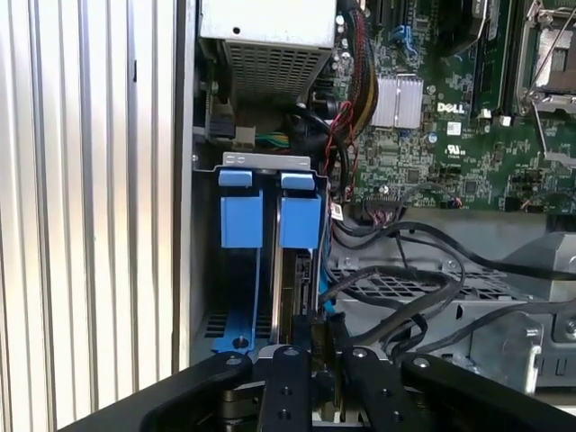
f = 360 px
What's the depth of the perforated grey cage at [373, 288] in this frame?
0.286 m
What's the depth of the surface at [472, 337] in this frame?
0.261 m
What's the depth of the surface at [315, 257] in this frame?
0.195 m
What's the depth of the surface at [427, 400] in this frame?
0.090 m
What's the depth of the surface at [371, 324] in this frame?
0.259 m
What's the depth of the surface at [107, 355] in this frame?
0.325 m
